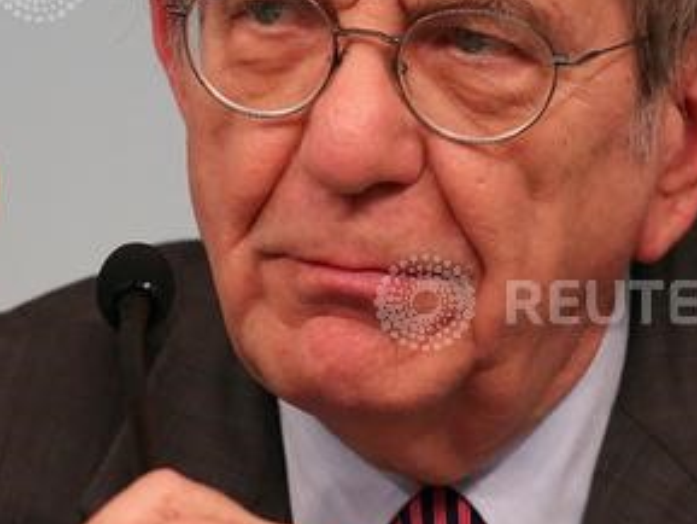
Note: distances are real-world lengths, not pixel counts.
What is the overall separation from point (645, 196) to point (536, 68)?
0.40 metres

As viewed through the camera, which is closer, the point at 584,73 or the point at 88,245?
the point at 584,73

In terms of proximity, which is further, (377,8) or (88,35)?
(88,35)

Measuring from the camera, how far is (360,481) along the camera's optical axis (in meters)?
4.97

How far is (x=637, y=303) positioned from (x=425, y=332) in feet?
2.57

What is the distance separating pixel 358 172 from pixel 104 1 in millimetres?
1162

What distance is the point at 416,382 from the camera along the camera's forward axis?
4.55m

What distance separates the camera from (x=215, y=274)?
467 cm

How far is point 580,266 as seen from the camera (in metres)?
4.83

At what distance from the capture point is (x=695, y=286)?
532 centimetres

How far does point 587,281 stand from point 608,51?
276 mm

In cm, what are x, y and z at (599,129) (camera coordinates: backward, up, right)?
(-473, 12, 24)

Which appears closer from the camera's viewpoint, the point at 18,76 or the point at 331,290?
the point at 331,290

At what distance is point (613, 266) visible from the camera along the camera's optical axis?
4.96m

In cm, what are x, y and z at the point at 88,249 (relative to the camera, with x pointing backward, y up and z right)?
(-561, 1, -29)

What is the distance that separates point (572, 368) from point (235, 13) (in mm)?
644

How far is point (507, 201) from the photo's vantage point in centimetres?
459

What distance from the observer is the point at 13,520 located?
16.5 feet

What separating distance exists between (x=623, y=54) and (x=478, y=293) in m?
0.30

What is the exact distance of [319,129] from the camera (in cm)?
440

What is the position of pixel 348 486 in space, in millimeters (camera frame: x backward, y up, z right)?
(-4974, -221, 0)
